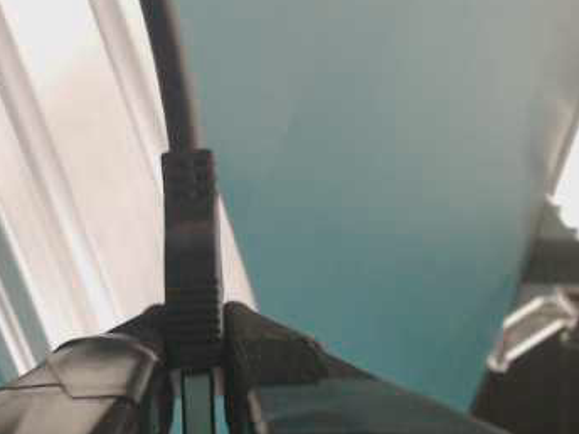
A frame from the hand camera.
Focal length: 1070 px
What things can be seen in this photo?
A cable with a ridged connector, two gripper fingers, a large smooth surface, a pale ridged surface on the left and a pale angular object on the right.
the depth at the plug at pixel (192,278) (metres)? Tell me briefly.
0.154 m, roughly.
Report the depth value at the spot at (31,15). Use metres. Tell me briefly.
0.227 m from the camera.
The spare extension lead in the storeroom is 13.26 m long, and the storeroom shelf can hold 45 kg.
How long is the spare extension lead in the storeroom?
The spare extension lead is 13.26 m long.
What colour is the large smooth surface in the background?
It is teal, a blue-green colour.
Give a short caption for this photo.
Gripper holding a cable connector
